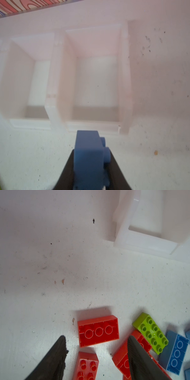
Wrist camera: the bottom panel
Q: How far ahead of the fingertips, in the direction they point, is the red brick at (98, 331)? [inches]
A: 2.6 inches.
